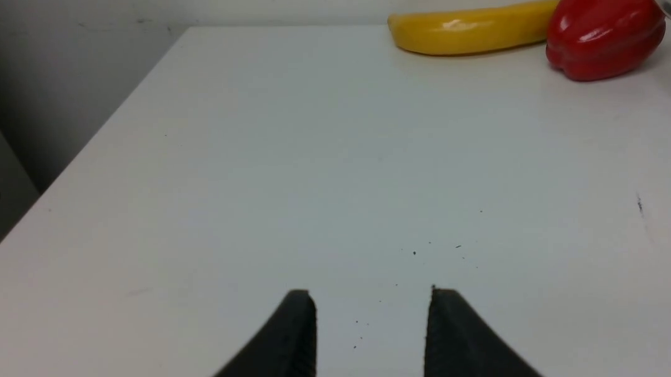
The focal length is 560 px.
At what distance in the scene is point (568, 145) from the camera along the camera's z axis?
38.2 cm

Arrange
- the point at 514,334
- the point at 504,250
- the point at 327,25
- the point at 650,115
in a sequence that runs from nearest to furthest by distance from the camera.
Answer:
the point at 514,334
the point at 504,250
the point at 650,115
the point at 327,25

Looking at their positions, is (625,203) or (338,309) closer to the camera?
(338,309)

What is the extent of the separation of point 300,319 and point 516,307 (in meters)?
0.21

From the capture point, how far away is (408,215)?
341 millimetres

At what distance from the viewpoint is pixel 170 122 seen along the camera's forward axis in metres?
0.44

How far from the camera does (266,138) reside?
0.42m

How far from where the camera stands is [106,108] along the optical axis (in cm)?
66.6

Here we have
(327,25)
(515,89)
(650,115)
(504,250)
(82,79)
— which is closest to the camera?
(504,250)

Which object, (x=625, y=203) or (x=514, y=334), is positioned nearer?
(x=514, y=334)

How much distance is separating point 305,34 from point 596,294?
37.1cm

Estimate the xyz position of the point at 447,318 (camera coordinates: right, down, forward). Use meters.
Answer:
(0.020, 0.023, 0.099)

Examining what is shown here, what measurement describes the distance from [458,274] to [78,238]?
0.745ft

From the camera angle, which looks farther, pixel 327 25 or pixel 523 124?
pixel 327 25

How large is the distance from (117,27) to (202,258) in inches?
14.41

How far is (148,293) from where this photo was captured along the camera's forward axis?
311 millimetres

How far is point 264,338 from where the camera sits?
9.3cm

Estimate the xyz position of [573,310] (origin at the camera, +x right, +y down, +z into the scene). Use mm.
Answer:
(119, 61, 278)

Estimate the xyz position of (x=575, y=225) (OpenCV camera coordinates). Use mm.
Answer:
(139, 22, 323)

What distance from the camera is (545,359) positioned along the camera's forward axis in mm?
259

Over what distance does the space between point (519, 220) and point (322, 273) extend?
12.1cm

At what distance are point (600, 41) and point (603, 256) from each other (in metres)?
0.19

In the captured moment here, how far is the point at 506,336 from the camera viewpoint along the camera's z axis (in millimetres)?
270
